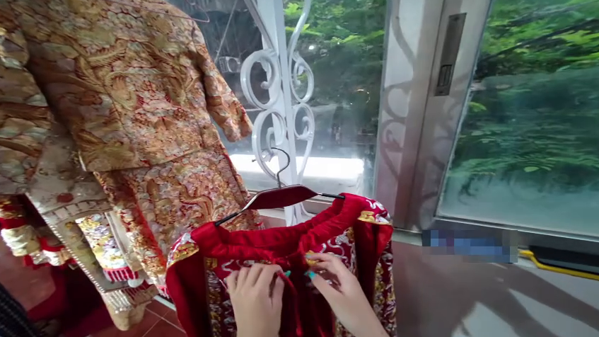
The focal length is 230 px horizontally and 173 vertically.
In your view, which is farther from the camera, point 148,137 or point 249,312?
point 148,137

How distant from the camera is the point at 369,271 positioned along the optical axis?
0.511m

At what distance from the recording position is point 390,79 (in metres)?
0.558

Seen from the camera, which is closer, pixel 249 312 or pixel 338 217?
pixel 249 312

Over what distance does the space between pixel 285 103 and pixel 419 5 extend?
37.1cm

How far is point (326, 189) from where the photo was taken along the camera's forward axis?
2.465 feet

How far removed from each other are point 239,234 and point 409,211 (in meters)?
0.548

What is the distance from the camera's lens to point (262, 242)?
412 mm

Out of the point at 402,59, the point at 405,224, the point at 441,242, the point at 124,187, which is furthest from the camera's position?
the point at 405,224

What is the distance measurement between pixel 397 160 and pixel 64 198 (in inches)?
31.06

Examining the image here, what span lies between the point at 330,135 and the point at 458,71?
1.007ft

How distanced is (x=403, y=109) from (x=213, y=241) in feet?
1.834

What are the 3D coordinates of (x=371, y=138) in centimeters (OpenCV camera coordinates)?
(19.0, -11.0, 67.0)

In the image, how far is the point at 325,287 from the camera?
0.332m

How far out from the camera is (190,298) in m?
0.363

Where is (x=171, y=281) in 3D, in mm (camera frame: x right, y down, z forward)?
(-201, 236, 328)

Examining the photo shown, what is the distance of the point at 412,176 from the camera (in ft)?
2.213

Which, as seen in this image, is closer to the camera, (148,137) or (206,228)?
(206,228)

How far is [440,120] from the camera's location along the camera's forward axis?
22.93 inches

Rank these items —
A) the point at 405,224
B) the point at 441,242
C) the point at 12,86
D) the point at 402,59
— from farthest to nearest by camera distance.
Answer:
1. the point at 405,224
2. the point at 441,242
3. the point at 402,59
4. the point at 12,86

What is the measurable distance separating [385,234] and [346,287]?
0.542 feet

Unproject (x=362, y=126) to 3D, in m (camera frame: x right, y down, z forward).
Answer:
(0.167, -0.155, 0.663)

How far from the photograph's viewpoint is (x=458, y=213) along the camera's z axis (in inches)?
27.96
